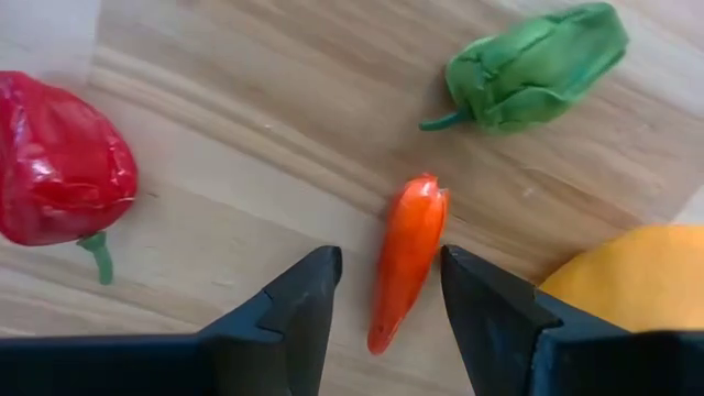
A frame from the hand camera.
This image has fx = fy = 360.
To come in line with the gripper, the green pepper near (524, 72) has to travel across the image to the left.
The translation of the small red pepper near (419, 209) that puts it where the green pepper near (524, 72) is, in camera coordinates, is 2.0 cm right, 3.1 cm up and 1.8 cm back.
